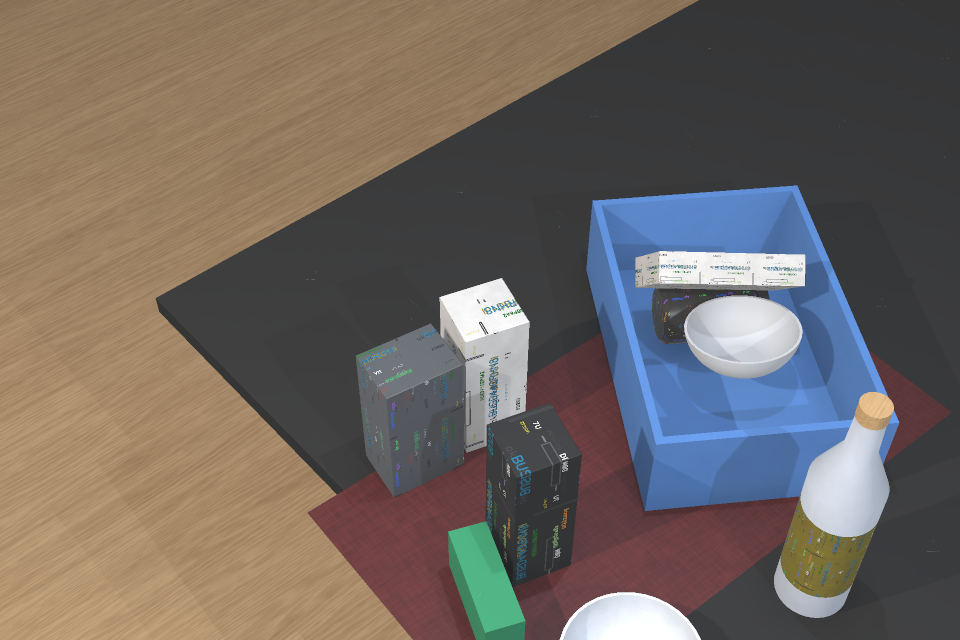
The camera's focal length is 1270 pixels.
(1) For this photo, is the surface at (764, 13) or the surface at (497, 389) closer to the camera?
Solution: surface at (497, 389)
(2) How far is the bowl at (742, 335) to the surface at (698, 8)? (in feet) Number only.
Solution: 2.5
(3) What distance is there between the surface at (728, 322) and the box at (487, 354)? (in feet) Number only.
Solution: 1.1
